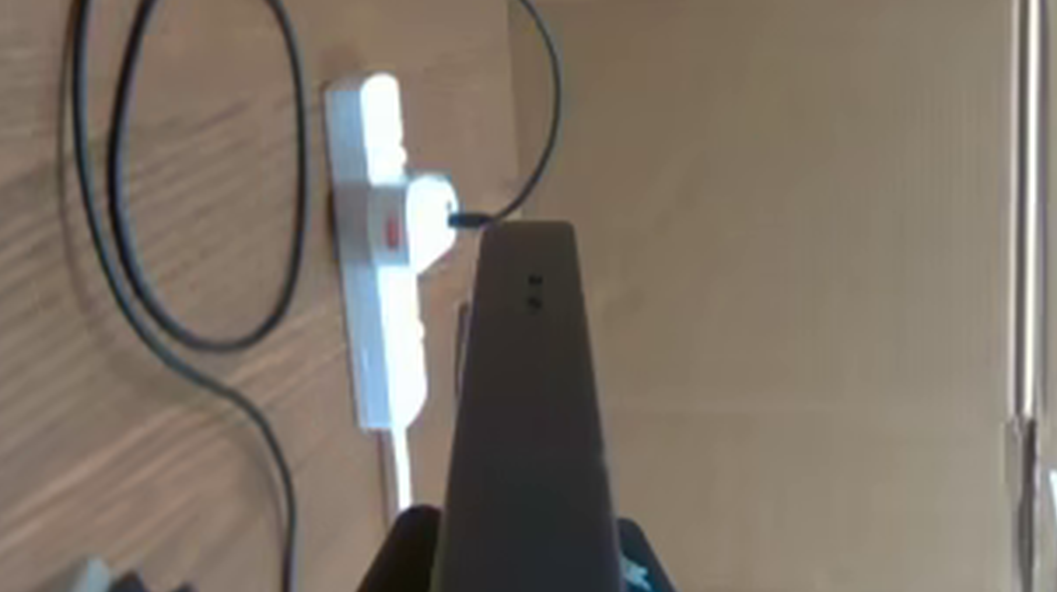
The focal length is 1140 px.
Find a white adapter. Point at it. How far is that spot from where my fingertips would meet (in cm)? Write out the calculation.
Where the fingertips would meet: at (527, 566), depth ≈ 9.5 cm
White adapter: at (390, 201), depth ≈ 63.1 cm
Ahead = object depth - fingertip depth = 63.1 - 9.5 = 53.6 cm
Right of the fingertips ≈ -8.1 cm
Down from the fingertips ≈ -1.3 cm
Total distance = √(ahead² + right² + down²) = √(53.6² + (-8.1)² + (-1.3)²) = 54.2 cm
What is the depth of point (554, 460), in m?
0.090
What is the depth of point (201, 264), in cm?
50.5
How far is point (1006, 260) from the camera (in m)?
0.948
